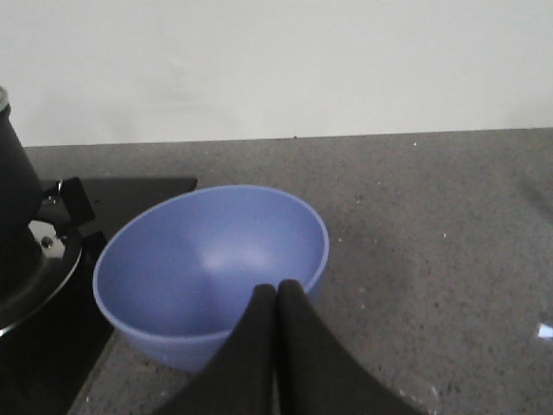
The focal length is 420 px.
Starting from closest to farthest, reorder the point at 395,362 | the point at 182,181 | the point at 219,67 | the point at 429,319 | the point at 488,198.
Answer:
the point at 395,362, the point at 429,319, the point at 488,198, the point at 182,181, the point at 219,67

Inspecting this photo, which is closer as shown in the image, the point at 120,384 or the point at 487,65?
the point at 120,384

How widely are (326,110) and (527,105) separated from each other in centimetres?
24.4

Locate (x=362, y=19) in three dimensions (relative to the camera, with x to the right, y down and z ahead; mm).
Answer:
(93, -201, 478)

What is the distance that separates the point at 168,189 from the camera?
0.472 m

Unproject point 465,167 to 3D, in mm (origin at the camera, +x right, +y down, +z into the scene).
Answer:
(197, -33, 452)

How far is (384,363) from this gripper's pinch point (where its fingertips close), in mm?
185

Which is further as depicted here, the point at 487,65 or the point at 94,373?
the point at 487,65

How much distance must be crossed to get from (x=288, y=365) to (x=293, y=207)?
23.2 centimetres

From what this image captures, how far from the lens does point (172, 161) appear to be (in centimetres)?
53.4

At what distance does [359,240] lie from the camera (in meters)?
0.373

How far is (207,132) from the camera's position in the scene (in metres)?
0.571

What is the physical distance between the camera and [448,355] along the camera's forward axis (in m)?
0.273

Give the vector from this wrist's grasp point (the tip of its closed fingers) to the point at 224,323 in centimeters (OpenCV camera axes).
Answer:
(-4.1, 5.8, 18.8)

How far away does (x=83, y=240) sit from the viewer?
1.340 feet

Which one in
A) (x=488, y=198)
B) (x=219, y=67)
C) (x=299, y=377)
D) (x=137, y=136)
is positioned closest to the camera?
(x=299, y=377)

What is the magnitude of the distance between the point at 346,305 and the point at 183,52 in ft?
1.186

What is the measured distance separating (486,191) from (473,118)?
0.519 ft

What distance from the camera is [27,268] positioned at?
1.171 ft

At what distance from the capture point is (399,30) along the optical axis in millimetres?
482

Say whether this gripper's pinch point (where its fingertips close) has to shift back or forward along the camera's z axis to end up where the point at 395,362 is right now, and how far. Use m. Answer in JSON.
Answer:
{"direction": "forward", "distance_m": 0.156}

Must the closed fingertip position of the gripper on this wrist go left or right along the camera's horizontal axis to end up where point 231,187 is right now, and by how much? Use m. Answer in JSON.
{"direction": "left", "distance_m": 0.039}

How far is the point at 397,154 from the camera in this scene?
48.8cm

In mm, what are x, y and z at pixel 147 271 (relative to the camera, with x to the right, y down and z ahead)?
(-97, 53, 311)

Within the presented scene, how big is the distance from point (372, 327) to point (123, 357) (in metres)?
0.175

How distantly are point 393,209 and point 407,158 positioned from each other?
0.099m
